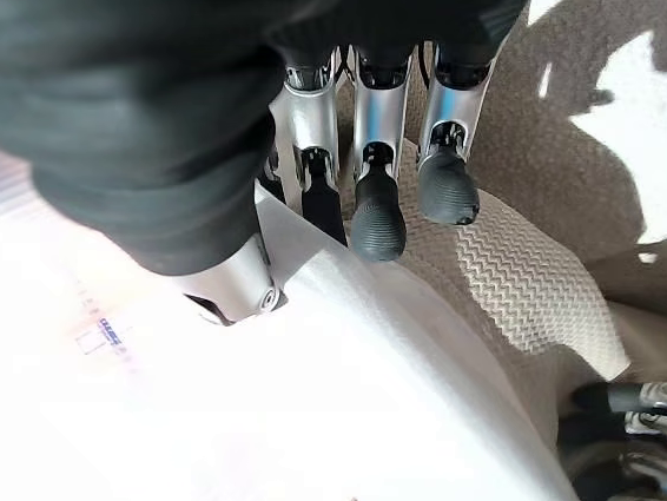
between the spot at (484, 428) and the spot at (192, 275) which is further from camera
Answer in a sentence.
Between the spot at (484, 428) and the spot at (192, 275), the object deeper in the scene is the spot at (484, 428).
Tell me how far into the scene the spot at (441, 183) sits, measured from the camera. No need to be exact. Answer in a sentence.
The camera is separated from the spot at (441, 183) by 124 mm.
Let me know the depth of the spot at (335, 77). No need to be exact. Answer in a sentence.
From the lens, the spot at (335, 77) is about 139 mm away.
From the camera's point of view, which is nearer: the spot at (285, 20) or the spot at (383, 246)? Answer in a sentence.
Of the spot at (285, 20) and the spot at (383, 246), nearest the camera position is the spot at (285, 20).
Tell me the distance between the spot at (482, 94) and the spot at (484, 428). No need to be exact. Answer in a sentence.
Measured point to point, the spot at (482, 94) and the spot at (484, 428) are 107 mm apart.
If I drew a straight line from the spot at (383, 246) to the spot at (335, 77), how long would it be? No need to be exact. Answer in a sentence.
Between the spot at (383, 246) and the spot at (335, 77), the distance is 69 mm.
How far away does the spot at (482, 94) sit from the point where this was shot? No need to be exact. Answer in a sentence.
The camera is separated from the spot at (482, 94) by 127 mm.
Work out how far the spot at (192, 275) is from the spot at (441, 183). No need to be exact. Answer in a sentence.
The spot at (192, 275) and the spot at (441, 183) are 84 mm apart.
